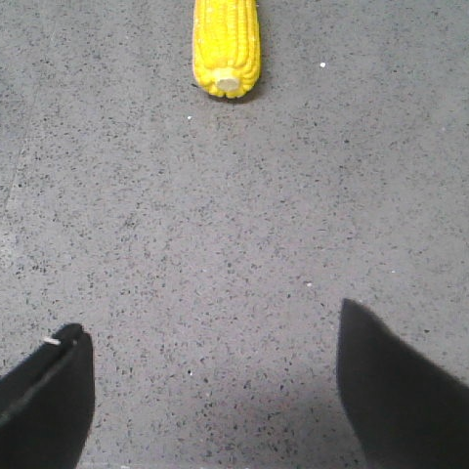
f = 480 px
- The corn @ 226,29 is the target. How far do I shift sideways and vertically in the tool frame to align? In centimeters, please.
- You'd move 0.7 centimeters right and 7.9 centimeters up.
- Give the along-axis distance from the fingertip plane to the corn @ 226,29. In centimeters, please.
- Around 28.1 centimeters to go.
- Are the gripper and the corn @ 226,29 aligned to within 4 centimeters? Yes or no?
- no
